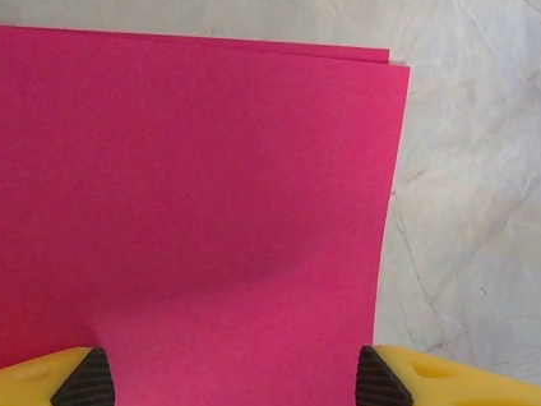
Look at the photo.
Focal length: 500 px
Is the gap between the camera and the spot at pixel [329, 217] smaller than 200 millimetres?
yep
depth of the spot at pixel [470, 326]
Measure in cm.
16.6
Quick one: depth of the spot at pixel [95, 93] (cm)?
7.7
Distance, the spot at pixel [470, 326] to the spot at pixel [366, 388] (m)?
0.087
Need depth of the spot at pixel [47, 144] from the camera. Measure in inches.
3.0
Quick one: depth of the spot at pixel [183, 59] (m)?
0.085
